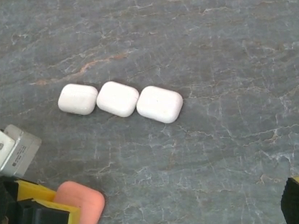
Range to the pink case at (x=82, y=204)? Depth: 0.328 m.
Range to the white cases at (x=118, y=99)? Depth: 0.393 m.
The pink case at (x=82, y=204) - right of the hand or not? no
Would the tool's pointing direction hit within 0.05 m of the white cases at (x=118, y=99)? no
